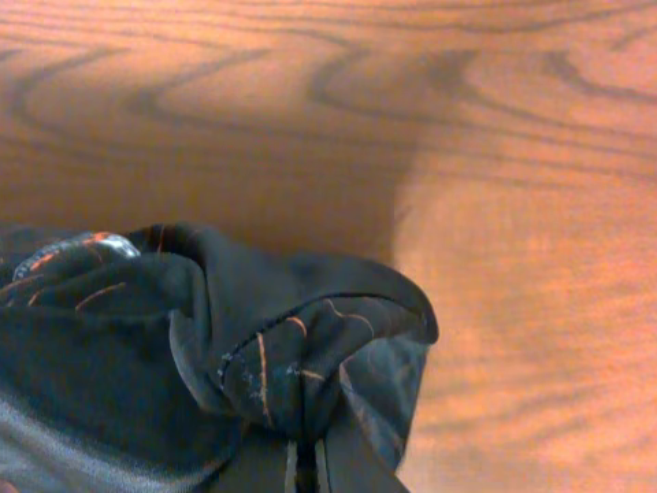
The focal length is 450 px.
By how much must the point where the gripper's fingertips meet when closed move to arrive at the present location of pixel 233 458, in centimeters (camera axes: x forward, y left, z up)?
(-3.5, 0.7, 0.6)

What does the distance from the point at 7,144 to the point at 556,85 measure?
41.7 cm

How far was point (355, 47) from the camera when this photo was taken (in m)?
0.325

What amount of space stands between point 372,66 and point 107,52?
8.06 inches

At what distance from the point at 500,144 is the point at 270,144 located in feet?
0.541

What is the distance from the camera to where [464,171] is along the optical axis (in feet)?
1.057

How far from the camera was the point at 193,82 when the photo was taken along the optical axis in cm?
33.0

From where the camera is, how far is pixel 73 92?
333mm

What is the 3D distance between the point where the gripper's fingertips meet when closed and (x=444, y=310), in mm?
244

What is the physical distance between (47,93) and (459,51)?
1.035 ft

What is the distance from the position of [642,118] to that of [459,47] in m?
0.135

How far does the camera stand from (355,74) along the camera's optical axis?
325 millimetres

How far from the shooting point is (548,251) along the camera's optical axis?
0.320 metres

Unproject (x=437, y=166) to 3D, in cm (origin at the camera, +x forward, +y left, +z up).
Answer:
(32.3, -7.8, 5.7)

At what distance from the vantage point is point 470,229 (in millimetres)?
322

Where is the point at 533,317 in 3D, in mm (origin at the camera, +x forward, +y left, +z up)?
(320, -143, -49)

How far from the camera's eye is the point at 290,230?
0.327 m

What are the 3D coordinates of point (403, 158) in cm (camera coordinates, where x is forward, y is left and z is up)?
(32.4, -5.3, 6.4)

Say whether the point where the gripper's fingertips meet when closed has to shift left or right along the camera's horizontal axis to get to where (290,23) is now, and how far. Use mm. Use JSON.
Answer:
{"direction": "left", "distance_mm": 22}

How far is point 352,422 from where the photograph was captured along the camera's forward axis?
70 mm

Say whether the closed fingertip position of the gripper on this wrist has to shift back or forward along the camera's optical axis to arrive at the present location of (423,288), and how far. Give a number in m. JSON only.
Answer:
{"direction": "forward", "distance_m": 0.228}

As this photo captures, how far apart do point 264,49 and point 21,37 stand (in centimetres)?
19.7
